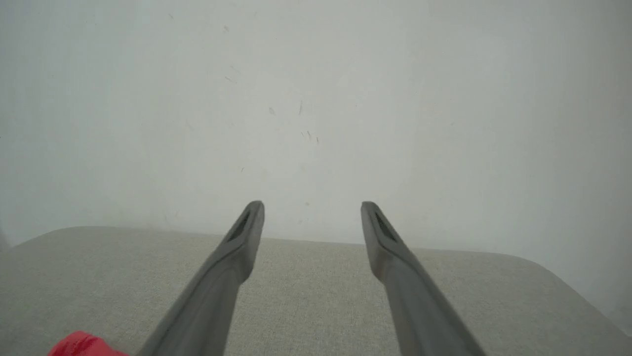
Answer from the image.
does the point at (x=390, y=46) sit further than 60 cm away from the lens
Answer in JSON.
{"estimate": false}
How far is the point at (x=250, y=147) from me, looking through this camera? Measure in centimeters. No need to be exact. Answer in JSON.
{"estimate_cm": 56}
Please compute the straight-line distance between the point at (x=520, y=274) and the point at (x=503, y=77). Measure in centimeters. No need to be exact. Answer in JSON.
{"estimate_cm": 35}
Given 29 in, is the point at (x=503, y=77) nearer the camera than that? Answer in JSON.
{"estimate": true}
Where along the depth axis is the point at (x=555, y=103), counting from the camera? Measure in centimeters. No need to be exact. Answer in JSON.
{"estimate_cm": 44}
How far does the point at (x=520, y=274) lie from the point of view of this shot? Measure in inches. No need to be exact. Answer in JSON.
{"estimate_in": 14}
